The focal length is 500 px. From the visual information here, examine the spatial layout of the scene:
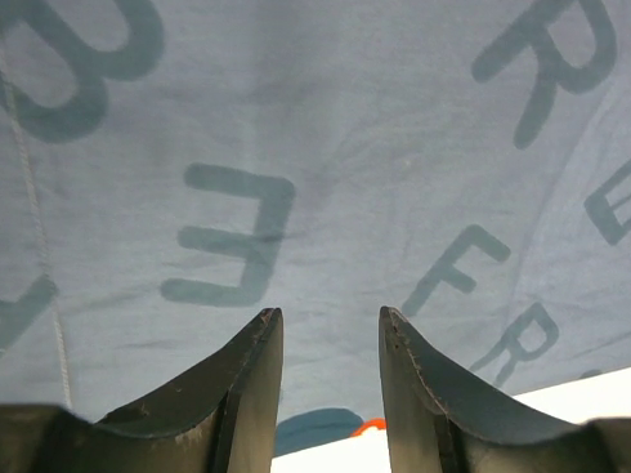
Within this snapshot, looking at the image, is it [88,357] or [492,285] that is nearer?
[88,357]

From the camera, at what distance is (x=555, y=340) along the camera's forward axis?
31.0 centimetres

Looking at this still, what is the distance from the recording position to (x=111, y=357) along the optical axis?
0.210 m

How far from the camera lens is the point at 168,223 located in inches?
7.40

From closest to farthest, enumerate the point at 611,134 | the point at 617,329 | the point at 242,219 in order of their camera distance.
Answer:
1. the point at 242,219
2. the point at 611,134
3. the point at 617,329

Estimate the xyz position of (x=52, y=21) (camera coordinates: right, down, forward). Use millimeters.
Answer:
(-75, -61, 146)

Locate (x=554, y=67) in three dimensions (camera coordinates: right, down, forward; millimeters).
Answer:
(98, -69, 204)

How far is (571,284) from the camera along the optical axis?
0.287 m

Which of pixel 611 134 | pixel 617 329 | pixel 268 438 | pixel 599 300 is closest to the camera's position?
pixel 268 438

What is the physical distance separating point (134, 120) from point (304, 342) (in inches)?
4.96

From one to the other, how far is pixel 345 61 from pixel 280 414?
0.177 metres

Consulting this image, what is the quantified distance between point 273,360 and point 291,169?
9.1cm

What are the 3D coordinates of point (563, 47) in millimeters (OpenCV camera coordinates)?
(100, -76, 201)

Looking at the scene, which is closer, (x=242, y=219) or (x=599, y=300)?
(x=242, y=219)

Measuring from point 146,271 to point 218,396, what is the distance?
12.3cm

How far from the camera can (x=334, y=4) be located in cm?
16.8

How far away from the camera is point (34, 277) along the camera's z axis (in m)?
0.182

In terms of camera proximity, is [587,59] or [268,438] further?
[587,59]

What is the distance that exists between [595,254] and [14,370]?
29.3 cm

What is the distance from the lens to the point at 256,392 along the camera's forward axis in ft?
0.314

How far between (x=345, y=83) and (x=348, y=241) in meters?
0.067

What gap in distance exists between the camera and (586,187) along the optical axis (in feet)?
0.816

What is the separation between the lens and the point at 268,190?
7.63 inches
